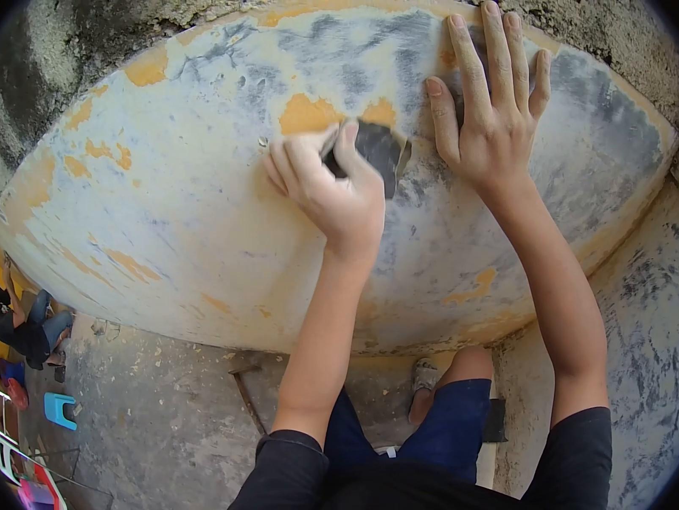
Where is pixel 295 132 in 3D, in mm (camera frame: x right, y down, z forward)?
(-41, -116, 225)

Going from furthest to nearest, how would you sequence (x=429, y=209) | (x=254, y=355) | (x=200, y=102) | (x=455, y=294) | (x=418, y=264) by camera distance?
(x=254, y=355)
(x=455, y=294)
(x=418, y=264)
(x=429, y=209)
(x=200, y=102)

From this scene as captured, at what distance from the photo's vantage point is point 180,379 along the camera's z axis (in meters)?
0.994

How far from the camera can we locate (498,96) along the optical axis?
0.150m

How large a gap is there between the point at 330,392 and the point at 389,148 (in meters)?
0.297

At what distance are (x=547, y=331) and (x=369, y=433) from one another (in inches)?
34.78

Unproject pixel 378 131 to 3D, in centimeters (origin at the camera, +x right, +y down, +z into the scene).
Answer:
(3.7, -11.4, 22.0)

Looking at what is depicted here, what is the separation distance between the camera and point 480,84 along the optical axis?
14.3cm

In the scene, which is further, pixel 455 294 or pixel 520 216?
pixel 455 294

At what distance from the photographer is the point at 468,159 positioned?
0.197 meters

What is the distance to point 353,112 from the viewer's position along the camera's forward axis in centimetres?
20.8

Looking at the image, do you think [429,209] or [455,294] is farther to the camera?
[455,294]

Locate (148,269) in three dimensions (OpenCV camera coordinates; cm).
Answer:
(-43.5, 3.2, 47.7)

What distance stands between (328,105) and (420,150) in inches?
3.99

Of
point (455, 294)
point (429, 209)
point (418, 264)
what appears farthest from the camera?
point (455, 294)

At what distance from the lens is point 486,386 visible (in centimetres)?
46.7

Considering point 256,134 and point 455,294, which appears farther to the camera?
point 455,294

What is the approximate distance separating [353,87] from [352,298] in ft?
0.680

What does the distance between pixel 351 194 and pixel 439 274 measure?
0.296m

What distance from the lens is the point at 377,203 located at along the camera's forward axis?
0.233 meters

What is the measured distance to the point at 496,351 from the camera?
35.07 inches

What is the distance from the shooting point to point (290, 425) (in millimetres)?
282

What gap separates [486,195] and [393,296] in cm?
32.9
